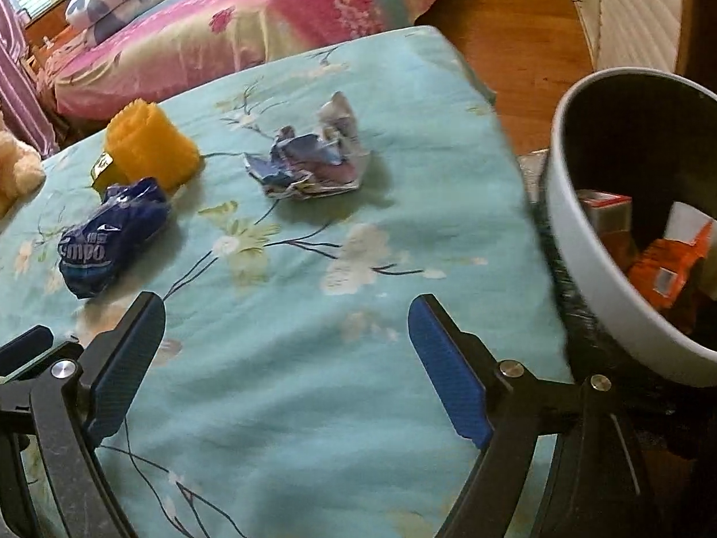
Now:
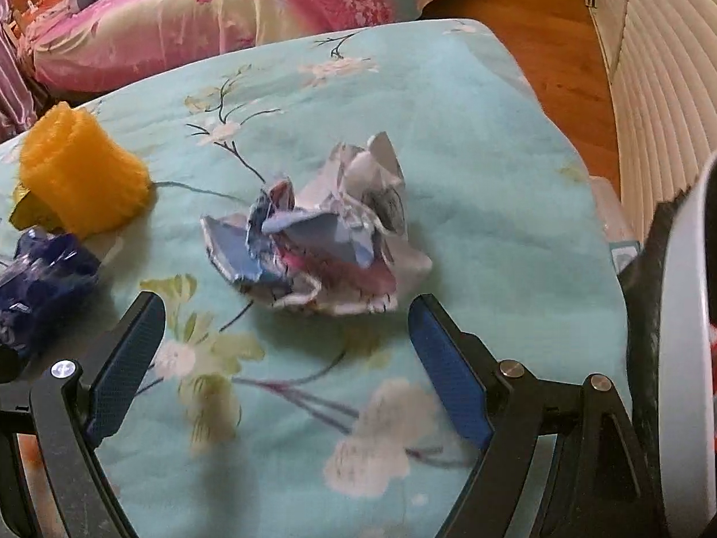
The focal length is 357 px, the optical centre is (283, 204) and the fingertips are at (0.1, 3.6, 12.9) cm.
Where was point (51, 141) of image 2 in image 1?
[131, 124]
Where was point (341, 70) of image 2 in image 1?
[327, 72]
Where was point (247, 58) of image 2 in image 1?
[260, 72]
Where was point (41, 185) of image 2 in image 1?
[123, 154]
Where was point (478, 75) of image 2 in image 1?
[415, 62]
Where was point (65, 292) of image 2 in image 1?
[148, 214]
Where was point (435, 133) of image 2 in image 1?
[387, 101]
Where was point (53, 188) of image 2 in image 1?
[132, 156]
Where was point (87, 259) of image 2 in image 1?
[162, 194]
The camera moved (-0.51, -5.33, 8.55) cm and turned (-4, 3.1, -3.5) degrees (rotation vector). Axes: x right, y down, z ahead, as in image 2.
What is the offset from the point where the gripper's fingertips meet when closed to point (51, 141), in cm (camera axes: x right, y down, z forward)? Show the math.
In image 1: (131, 124)
Lens distortion: too large to triangulate
Estimated depth ≈ 15.6 cm
Right of the camera ≈ -12.2 cm
Down from the camera ≈ -3.3 cm
Offset = (right, down, depth) - fingertips = (-12.2, -3.3, 15.6) - (0.1, 3.6, 12.9) = (-12.3, -6.9, 2.7) cm
Is that point where the fingertips would close? no
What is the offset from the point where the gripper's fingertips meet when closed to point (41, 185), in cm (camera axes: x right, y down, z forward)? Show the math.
In image 1: (123, 154)
Lens distortion: too large to triangulate
Estimated depth ≈ 15.6 cm
Right of the camera ≈ -12.8 cm
Down from the camera ≈ -1.0 cm
Offset = (right, down, depth) - fingertips = (-12.8, -1.0, 15.6) - (0.1, 3.6, 12.9) = (-12.9, -4.6, 2.7) cm
Is that point where the fingertips would close? no
